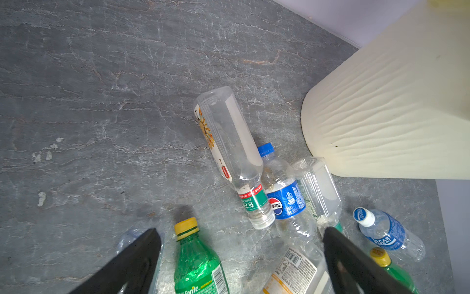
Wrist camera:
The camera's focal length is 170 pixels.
If the yellow cap located at (x=186, y=228) slid into the white-capped blue-labelled bottle located at (x=379, y=227), which way would the white-capped blue-labelled bottle located at (x=379, y=227) get knocked from the camera's view, left or right?
Right.
Cropping away the half of the image with the white-capped blue-labelled bottle located at (x=379, y=227), which half would be kept, right or left?
Left.
If the lens is focused on the white-capped blue-labelled bottle located at (x=379, y=227), should I tell the photographer to turn the focus farther or nearer to sharpen the yellow cap located at (x=186, y=228)?
Nearer.
If every pixel's x is replaced by image width minus x, does the white cap located at (x=364, y=216) then sit to the right or left of the yellow cap located at (x=186, y=228)?
Left.
Moving a pointer leftward across the image, is the white cap located at (x=364, y=216) reached after the green bottle located at (x=199, y=276)?
No.
Would the yellow cap located at (x=186, y=228) lead if the white cap located at (x=364, y=216) and the yellow cap located at (x=186, y=228) got reeled in toward the camera together?
Yes.
